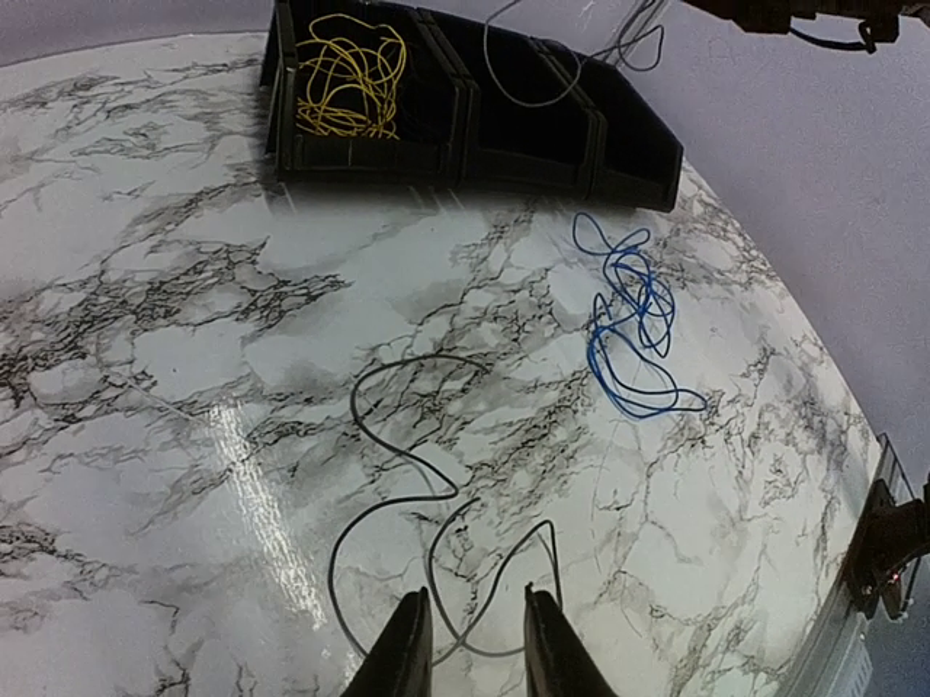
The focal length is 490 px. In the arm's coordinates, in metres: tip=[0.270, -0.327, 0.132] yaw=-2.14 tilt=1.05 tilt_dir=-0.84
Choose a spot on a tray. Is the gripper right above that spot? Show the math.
Tray: at (378, 157)
Going straight down, the gripper lands at: (358, 620)
Offset right in the image ≈ -0.026 m, ignoring height (the point only appears right of the landing spot because of the viewpoint)
Offset up in the image ≈ 0.250 m
Image right, in the arm's axes = (cos(yaw), sin(yaw)) = (cos(-2.14), sin(-2.14)) = (-0.539, -0.842)
Image up, in the arm's axes = (-sin(yaw), cos(yaw)) = (0.842, -0.539)
Move = offset right * image right + offset up * image up = -0.026 * (-0.539, -0.842) + 0.250 * (0.842, -0.539) = (0.225, -0.113) m
Goal = tip + move = (0.270, -0.327) + (0.225, -0.113) = (0.495, -0.440) m
Length of the move = sqrt(0.225^2 + (-0.113)^2) = 0.252 m
Lined up (within 0.02 m)? 0.252 >= 0.02, so no
